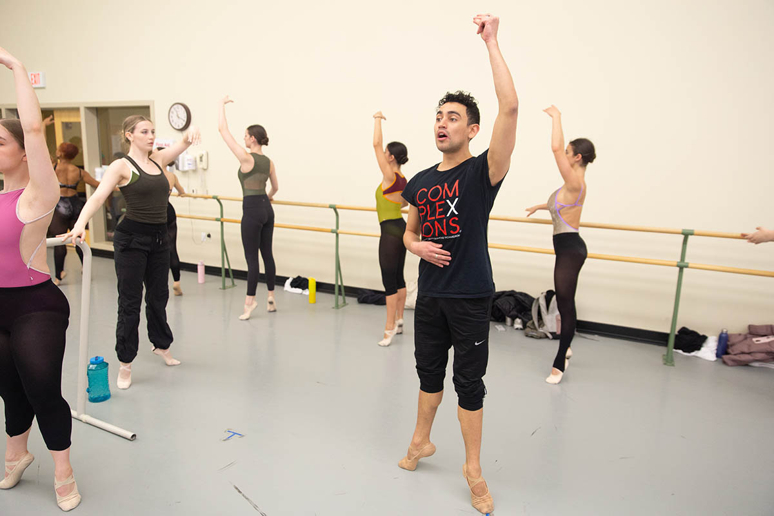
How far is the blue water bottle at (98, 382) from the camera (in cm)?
309.0
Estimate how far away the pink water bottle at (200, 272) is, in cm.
633.6
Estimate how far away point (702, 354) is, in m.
4.285
